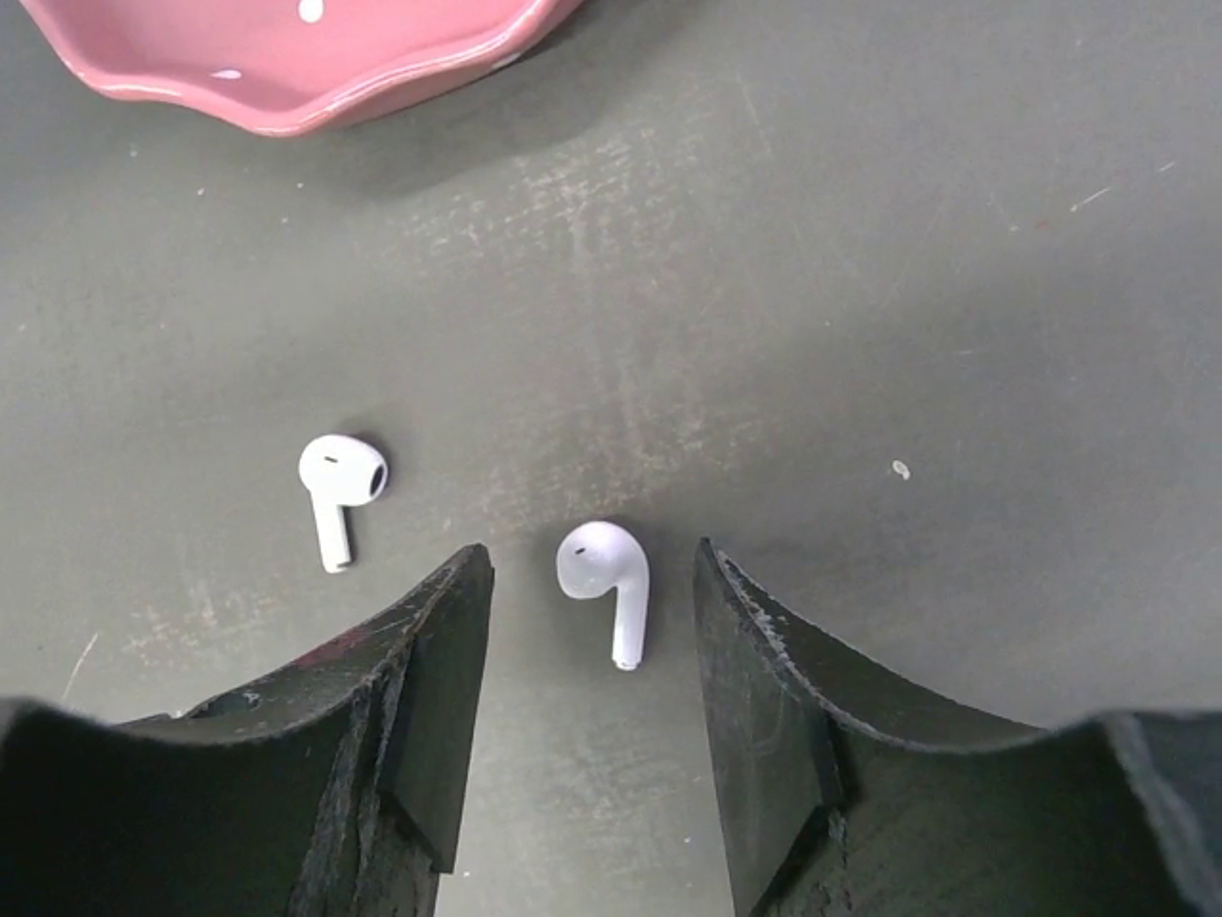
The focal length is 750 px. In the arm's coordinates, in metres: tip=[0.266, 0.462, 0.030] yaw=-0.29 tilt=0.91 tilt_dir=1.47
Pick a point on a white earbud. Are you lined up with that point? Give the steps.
White earbud: at (600, 558)
Where the gripper would land if it went straight down: (599, 562)
Gap right in the picture ≈ 0.001 m
Gap up in the picture ≈ 0.001 m
Picture right, in the arm's axes = (cos(yaw), sin(yaw)) = (cos(-0.29), sin(-0.29)) = (0.958, -0.286)
Picture up, in the arm's axes = (-sin(yaw), cos(yaw)) = (0.286, 0.958)
Move = gap right * picture right + gap up * picture up = 0.001 * (0.958, -0.286) + 0.001 * (0.286, 0.958) = (0.001, 0.001) m
New position = tip + move = (0.266, 0.462) + (0.001, 0.001) = (0.267, 0.463) m
Length of the move = sqrt(0.001^2 + 0.001^2) = 0.001 m
Lined up (within 0.02 m)? 0.001 < 0.02, so yes
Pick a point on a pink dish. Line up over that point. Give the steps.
Pink dish: at (281, 67)
Where the gripper would land if it went straight down: (599, 562)
Gap right in the picture ≈ -0.072 m
Gap up in the picture ≈ 0.109 m
Picture right, in the arm's axes = (cos(yaw), sin(yaw)) = (cos(-0.29), sin(-0.29)) = (0.958, -0.286)
Picture up, in the arm's axes = (-sin(yaw), cos(yaw)) = (0.286, 0.958)
Move = gap right * picture right + gap up * picture up = -0.072 * (0.958, -0.286) + 0.109 * (0.286, 0.958) = (-0.038, 0.125) m
New position = tip + move = (0.266, 0.462) + (-0.038, 0.125) = (0.228, 0.587) m
Length of the move = sqrt((-0.038)^2 + 0.125^2) = 0.131 m
Lined up already (within 0.02 m)? 0.131 >= 0.02, so no
